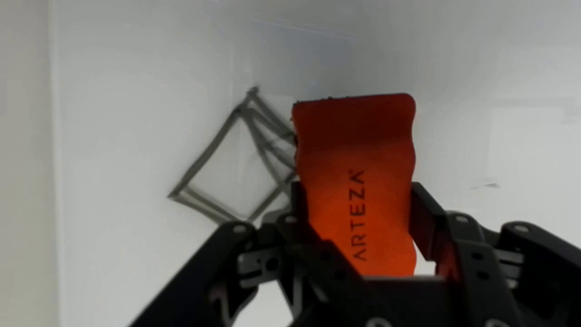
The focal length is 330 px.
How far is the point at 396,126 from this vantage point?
0.510 ft

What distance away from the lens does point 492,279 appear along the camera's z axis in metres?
0.086

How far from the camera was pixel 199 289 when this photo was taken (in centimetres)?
8.9

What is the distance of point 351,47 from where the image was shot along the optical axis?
0.208m

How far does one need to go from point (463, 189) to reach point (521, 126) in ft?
0.179

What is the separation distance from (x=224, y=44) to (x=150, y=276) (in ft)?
0.551

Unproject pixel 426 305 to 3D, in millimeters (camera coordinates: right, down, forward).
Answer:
(34, 36, 86)

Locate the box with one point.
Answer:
(207,154)

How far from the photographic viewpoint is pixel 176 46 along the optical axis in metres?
0.210

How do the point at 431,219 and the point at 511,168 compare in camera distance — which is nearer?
the point at 431,219

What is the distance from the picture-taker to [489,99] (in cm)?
21.6

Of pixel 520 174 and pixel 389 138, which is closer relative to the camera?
pixel 389 138

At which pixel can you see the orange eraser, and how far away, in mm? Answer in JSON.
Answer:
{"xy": [353, 140], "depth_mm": 153}

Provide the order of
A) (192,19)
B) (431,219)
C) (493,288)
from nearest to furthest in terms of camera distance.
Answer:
1. (493,288)
2. (431,219)
3. (192,19)

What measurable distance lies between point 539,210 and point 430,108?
108mm

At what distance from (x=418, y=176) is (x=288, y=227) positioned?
0.137 meters

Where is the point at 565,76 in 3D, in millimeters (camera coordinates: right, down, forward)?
(174, -56, 214)

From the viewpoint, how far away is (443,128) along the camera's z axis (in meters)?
0.219

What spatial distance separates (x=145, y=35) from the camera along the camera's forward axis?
0.208m
